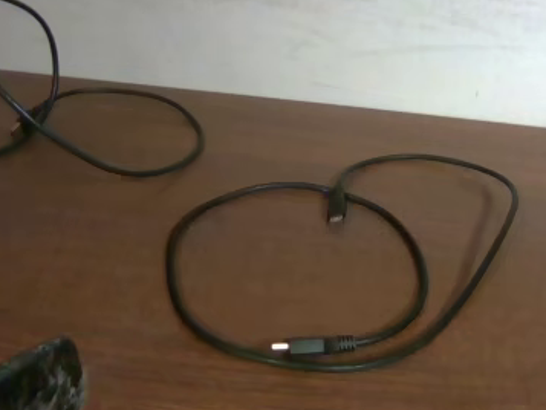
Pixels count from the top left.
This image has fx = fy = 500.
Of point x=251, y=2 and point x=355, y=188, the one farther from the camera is point x=251, y=2.
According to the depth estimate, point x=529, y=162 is 50.9 cm from the camera.
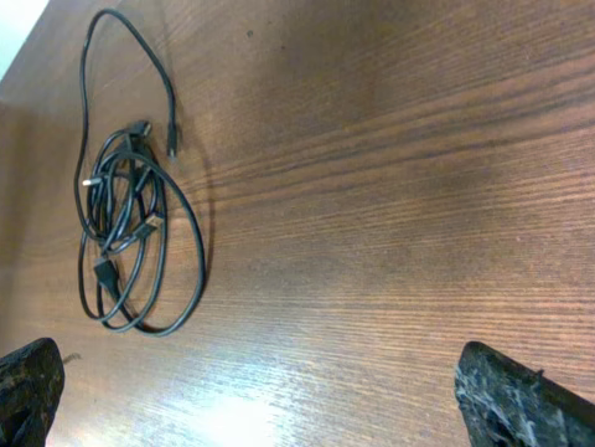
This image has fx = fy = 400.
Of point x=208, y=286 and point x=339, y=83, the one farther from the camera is point x=208, y=286.
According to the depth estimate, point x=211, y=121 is 32.5 cm from the camera.
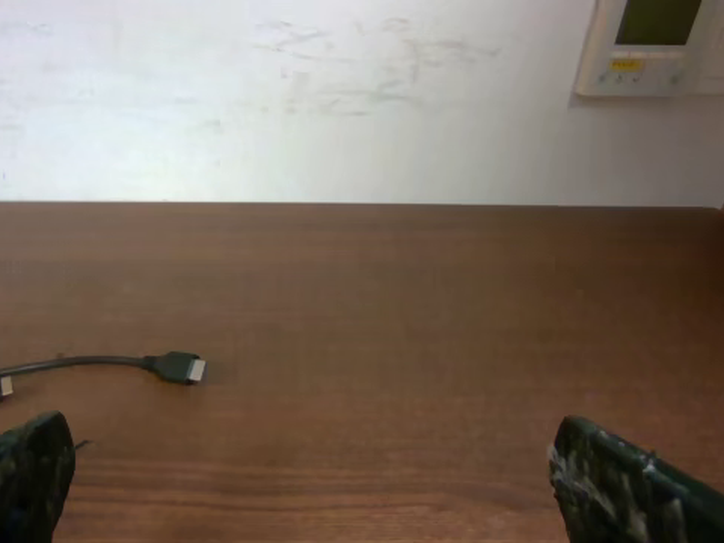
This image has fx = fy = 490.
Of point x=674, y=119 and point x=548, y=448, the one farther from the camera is point x=674, y=119.
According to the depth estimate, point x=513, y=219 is 62.2 cm from the camera.
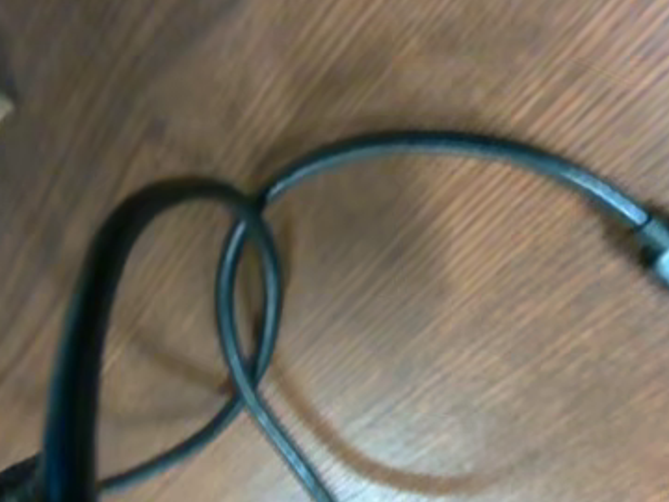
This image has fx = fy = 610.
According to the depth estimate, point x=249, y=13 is 15.7 cm from the camera.
